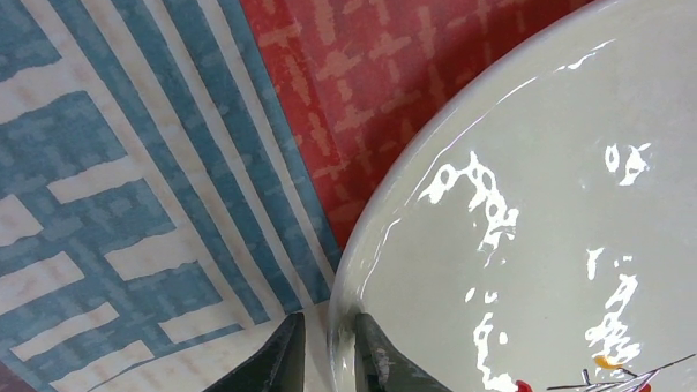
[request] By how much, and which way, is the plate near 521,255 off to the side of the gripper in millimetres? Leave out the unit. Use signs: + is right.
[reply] +62
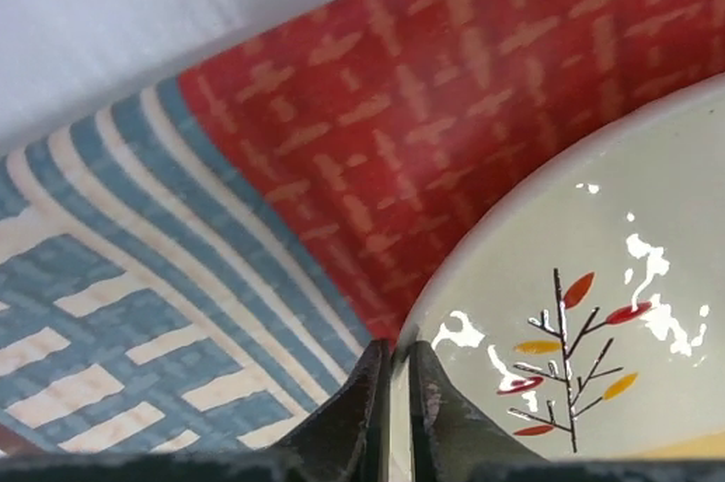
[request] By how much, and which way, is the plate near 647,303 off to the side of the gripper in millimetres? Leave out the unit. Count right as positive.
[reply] +73
